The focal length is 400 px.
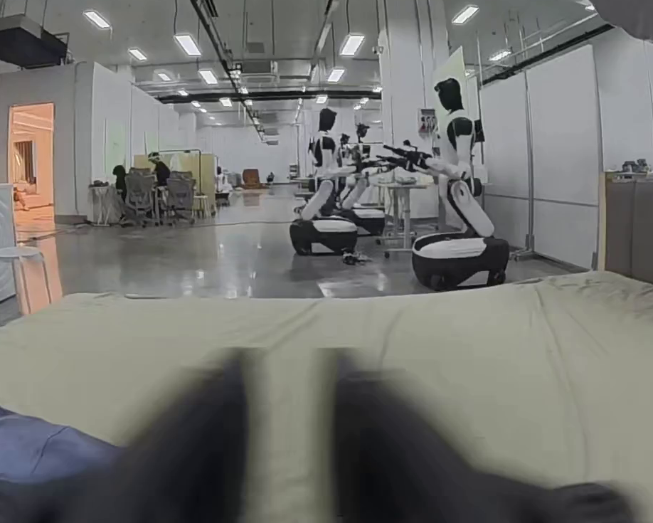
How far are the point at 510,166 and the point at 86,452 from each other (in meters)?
4.345

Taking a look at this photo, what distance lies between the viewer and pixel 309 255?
4475mm

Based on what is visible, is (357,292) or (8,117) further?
(8,117)

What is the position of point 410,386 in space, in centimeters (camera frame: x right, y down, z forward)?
(15.7, 23.6, 73.5)

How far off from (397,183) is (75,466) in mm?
4093

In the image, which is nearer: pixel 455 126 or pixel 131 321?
pixel 131 321

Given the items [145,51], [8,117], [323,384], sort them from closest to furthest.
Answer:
1. [323,384]
2. [8,117]
3. [145,51]

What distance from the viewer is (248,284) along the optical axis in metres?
3.342

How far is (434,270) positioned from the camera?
9.612ft

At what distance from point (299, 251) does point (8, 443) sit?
13.019 ft

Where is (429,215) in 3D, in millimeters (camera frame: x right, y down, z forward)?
(1565, -665, 6004)

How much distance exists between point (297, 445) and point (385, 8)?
7110 millimetres

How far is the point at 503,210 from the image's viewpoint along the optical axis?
4173 mm

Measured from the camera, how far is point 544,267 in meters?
3.349

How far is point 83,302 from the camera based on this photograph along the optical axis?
117.5 centimetres

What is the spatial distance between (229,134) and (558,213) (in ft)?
23.393

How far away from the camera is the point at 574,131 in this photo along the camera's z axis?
281.5 centimetres

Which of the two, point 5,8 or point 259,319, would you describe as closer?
point 259,319

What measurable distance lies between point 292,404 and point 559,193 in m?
3.353

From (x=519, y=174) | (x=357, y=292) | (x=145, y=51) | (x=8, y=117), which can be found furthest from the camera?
(x=145, y=51)

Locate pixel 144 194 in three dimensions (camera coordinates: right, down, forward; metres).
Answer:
(-3.186, -1.093, 6.540)

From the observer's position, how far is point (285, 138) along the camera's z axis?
27.842 feet

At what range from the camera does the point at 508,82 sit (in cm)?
369.4
